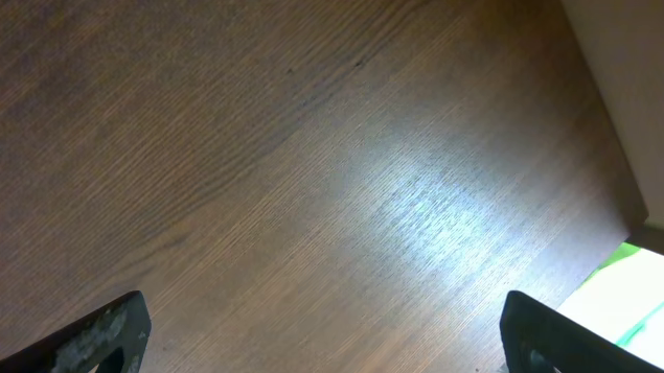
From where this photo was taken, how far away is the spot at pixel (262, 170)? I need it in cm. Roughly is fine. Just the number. 26
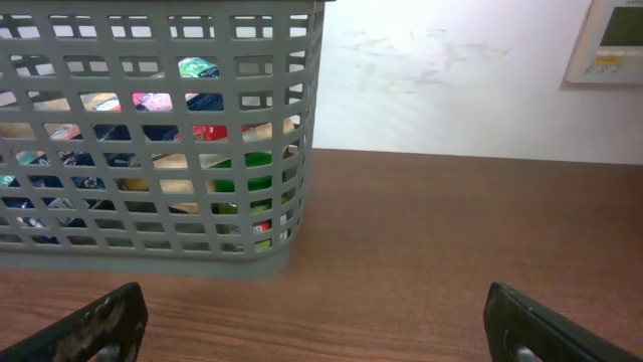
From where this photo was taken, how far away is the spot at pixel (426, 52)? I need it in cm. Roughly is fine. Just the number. 53
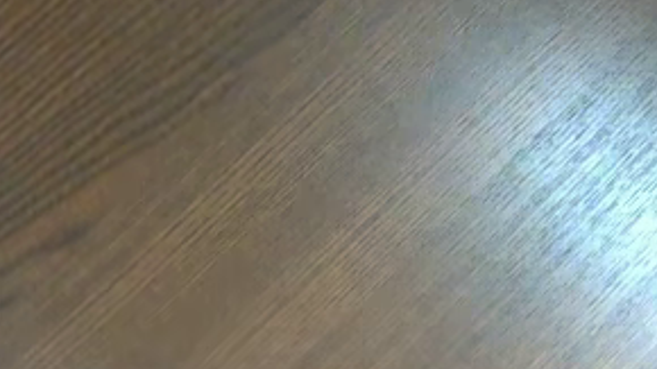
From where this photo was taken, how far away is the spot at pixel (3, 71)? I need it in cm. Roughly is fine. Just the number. 25
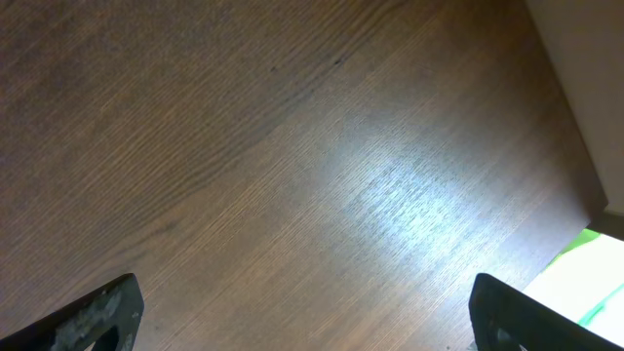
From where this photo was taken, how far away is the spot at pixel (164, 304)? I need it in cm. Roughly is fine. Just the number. 27
